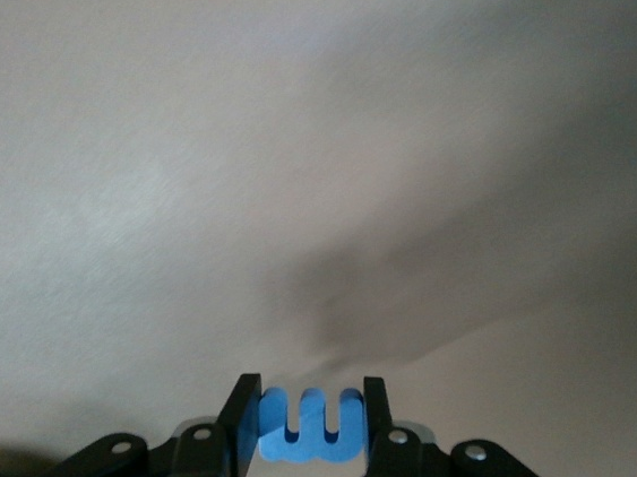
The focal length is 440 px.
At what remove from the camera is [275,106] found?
0.171m

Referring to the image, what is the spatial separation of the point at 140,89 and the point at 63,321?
10.8 centimetres

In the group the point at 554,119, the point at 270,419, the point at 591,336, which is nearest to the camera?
the point at 270,419

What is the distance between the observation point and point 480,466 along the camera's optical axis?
3.95 inches

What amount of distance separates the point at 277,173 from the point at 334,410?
11.2 centimetres

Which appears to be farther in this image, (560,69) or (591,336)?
(591,336)

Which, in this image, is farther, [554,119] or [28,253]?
[28,253]

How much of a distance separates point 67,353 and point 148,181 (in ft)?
0.298

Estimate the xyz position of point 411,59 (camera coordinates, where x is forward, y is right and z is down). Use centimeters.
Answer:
(16.4, 3.5, -6.7)

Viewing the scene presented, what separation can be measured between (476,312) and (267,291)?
91 mm

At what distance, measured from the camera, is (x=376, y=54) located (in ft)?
0.538

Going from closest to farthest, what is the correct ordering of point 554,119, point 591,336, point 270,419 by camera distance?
point 270,419 < point 554,119 < point 591,336

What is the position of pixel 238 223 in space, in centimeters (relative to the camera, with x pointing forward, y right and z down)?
(18.3, -3.3, -0.6)

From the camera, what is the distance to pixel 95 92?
0.173 meters

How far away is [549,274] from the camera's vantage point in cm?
18.1

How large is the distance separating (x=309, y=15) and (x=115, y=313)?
0.148 m

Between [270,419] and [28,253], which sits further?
[28,253]

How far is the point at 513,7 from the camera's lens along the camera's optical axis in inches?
6.20

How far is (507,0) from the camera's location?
157mm

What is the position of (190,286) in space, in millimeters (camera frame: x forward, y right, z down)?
(191, -55, 21)

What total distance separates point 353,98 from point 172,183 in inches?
3.14

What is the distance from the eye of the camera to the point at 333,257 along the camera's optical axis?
0.604 feet

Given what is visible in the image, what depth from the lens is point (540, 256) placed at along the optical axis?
17.9cm
